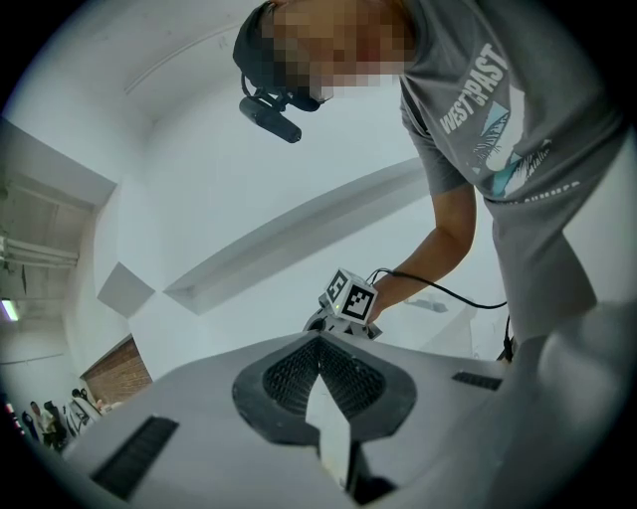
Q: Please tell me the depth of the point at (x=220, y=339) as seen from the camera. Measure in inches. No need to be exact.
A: 23 inches from the camera.
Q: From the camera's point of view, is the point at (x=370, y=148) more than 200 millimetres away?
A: Yes
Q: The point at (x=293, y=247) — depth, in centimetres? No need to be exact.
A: It's 65 centimetres away.
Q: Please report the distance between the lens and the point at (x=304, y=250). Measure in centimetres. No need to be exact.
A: The depth is 65 centimetres.
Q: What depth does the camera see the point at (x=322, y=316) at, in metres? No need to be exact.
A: 0.29 metres from the camera.
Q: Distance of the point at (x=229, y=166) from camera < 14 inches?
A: No
